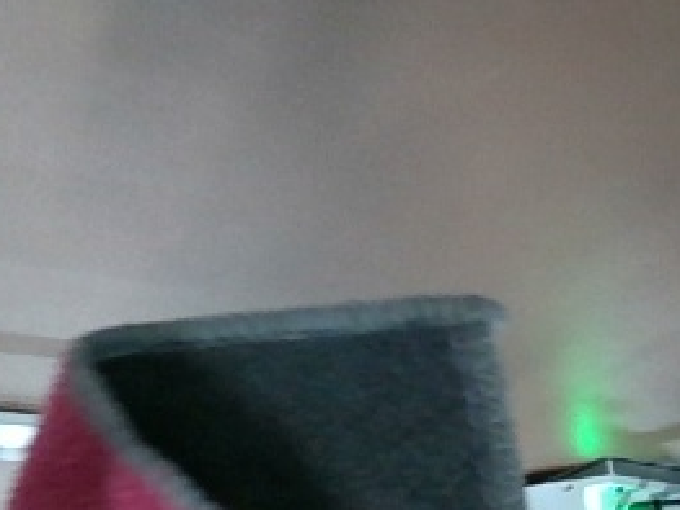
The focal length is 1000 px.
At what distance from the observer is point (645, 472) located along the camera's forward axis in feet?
3.19

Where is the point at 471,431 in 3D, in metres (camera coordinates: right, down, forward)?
(0.024, 0.031, 0.175)

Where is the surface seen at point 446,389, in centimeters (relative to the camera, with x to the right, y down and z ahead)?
(1.9, 2.4, 17.8)

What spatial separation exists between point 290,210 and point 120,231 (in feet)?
0.29

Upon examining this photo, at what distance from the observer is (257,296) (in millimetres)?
589

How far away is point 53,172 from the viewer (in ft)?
1.53

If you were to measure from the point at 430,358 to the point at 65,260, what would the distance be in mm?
397

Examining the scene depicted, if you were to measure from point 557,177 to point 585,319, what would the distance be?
184 millimetres

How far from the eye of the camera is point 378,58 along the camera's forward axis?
39.2cm

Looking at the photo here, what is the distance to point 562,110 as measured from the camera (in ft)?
1.38

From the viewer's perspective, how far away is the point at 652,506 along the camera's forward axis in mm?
973

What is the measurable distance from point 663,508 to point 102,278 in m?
0.66

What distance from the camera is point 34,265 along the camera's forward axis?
0.55m

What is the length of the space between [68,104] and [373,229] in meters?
0.17

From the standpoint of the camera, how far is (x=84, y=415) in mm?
178

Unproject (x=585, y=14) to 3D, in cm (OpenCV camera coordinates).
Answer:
(9.1, -8.9, 36.7)

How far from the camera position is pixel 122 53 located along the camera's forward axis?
0.39m

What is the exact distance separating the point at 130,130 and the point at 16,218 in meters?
0.10
